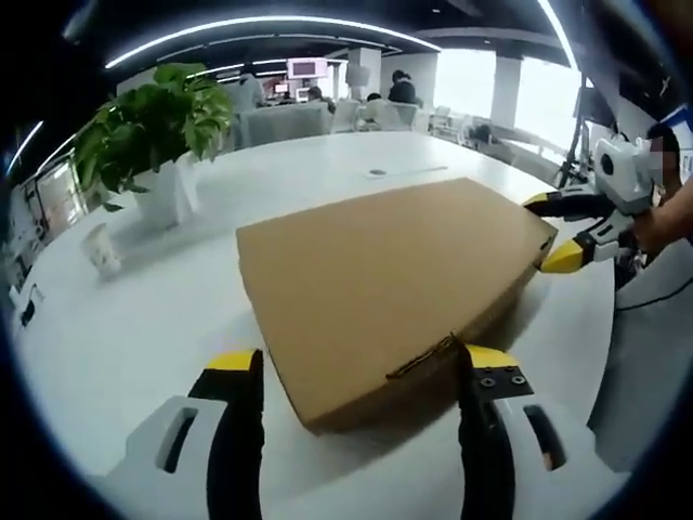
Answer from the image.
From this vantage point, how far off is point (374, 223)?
Depth: 18 centimeters.
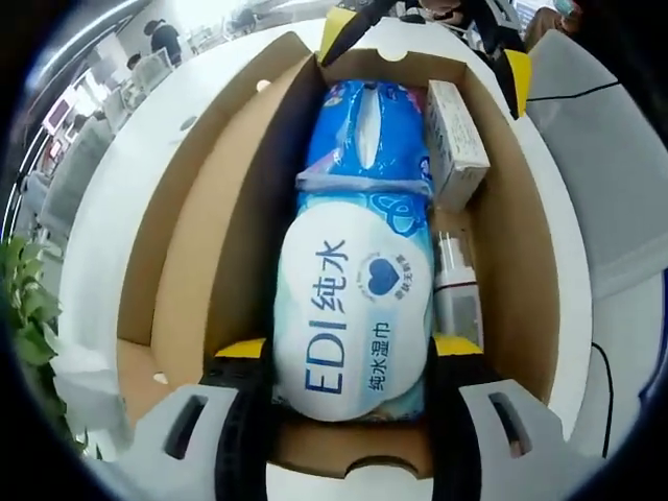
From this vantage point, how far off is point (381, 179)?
Depth: 13 centimeters.
